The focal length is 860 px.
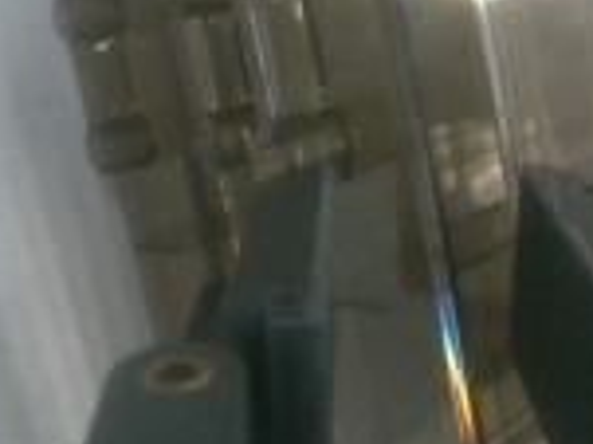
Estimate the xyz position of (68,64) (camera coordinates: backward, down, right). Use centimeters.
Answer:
(-18.0, -3.3, -4.7)

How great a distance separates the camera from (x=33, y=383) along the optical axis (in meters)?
0.178

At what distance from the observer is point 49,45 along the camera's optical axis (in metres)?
0.177

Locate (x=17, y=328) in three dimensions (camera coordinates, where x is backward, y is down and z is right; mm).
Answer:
(-176, 21, -56)

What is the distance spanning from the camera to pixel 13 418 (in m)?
0.176

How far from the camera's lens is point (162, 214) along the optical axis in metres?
0.169

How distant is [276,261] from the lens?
0.277 feet

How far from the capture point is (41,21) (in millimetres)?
176

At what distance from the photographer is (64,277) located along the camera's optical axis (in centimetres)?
18.2

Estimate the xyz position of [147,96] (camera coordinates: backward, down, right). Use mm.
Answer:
(-160, -24, -27)

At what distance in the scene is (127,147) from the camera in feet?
0.539

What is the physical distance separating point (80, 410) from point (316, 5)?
0.113 metres

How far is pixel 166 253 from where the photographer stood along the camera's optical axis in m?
0.174

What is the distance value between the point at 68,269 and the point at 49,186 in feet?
0.058
